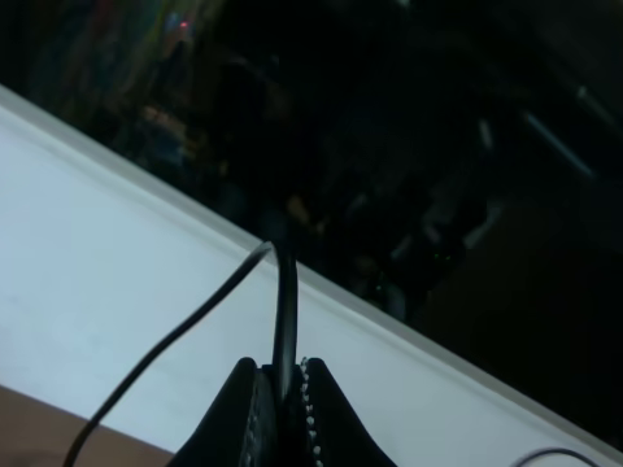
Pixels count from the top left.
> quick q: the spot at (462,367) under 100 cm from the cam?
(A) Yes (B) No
A
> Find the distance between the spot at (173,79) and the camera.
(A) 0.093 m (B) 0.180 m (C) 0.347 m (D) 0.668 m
D
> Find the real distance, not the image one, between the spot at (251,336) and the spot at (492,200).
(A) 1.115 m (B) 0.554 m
B
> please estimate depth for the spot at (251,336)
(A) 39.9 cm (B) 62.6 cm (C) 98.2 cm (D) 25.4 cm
B
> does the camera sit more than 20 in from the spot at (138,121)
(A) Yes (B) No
A
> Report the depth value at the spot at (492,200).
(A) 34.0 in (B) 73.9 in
A
